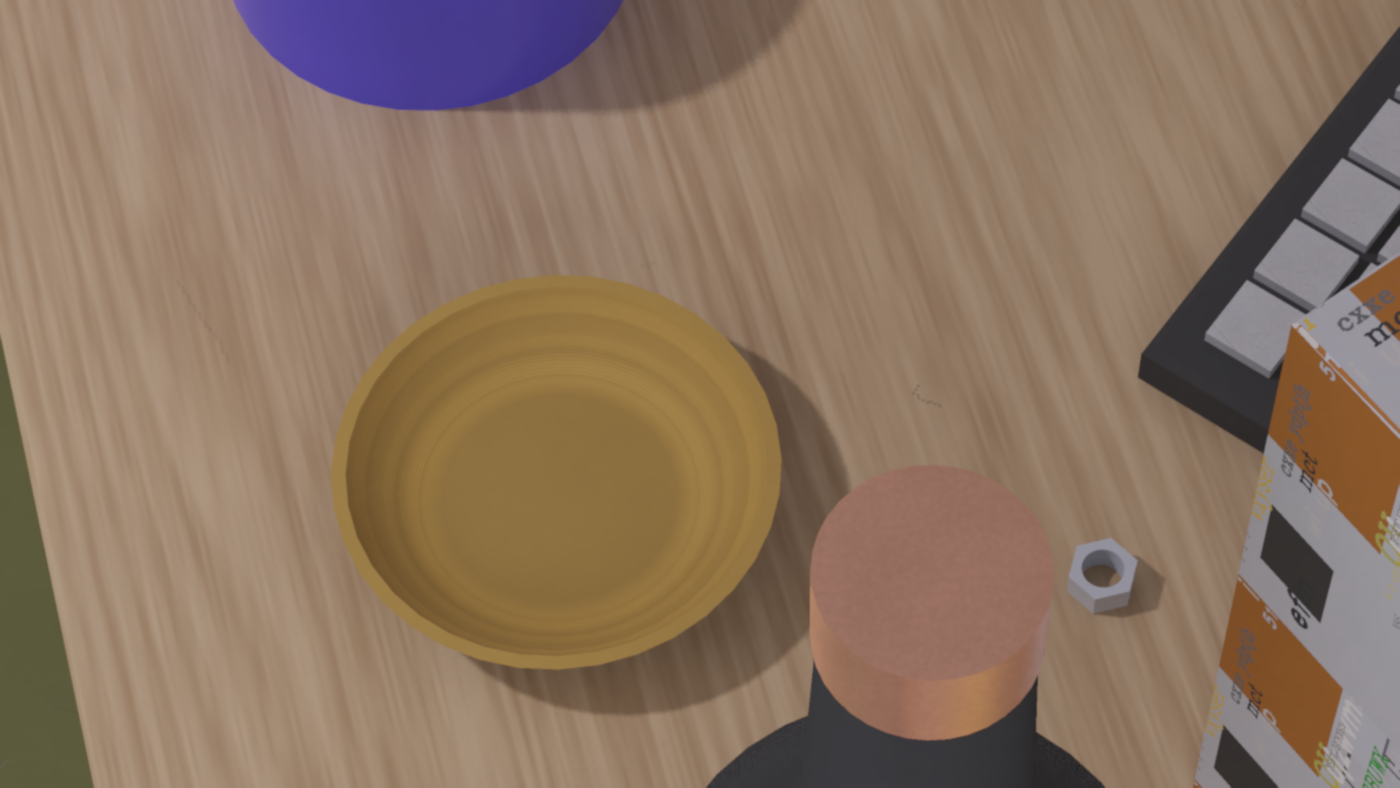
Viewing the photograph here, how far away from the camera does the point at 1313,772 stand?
28.96 inches

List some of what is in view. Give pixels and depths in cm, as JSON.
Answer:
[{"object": "bowl", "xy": [556, 472], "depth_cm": 84.0}]

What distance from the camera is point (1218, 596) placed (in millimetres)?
827

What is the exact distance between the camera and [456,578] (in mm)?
827

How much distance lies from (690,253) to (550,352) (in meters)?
0.042

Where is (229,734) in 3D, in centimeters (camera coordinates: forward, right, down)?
(81.5, -9.6, 7.0)

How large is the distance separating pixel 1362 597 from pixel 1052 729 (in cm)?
14.8

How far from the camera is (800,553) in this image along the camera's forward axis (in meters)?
0.834

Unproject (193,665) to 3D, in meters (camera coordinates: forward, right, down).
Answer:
(0.823, -0.104, 0.056)

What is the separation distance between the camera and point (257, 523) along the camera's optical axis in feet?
2.754

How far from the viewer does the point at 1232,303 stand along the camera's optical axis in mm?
842

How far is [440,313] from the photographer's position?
845 millimetres

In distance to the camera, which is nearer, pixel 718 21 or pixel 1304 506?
pixel 1304 506

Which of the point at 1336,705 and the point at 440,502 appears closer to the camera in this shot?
the point at 1336,705

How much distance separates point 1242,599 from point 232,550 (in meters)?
0.228

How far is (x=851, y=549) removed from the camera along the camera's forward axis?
0.494m

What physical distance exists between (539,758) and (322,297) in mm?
121

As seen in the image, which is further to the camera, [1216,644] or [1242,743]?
[1216,644]
